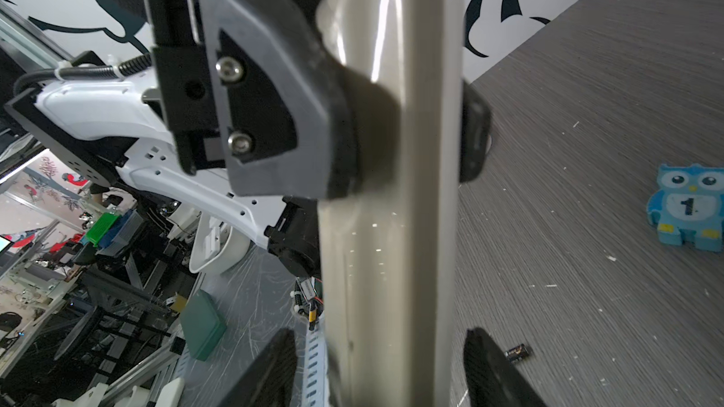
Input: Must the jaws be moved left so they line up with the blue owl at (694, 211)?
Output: no
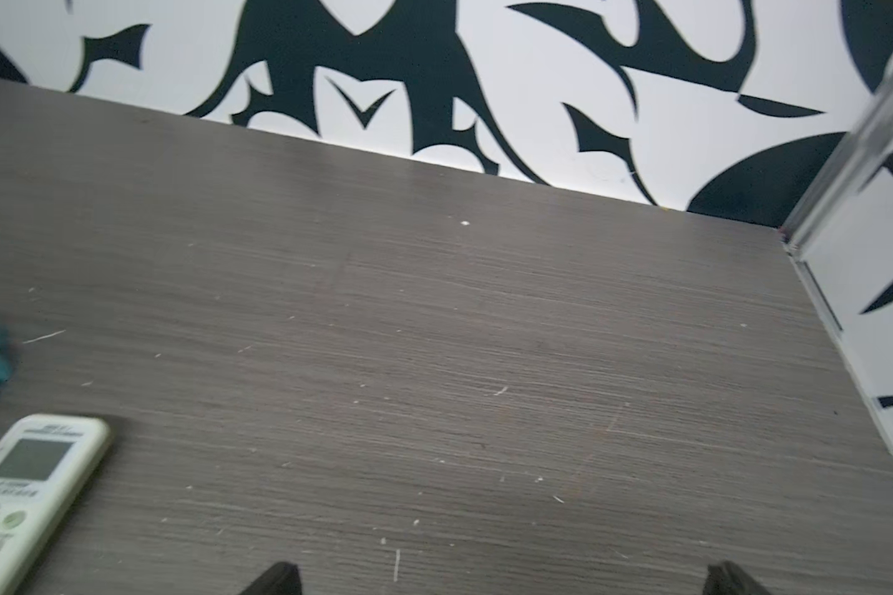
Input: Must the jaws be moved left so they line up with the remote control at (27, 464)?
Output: yes
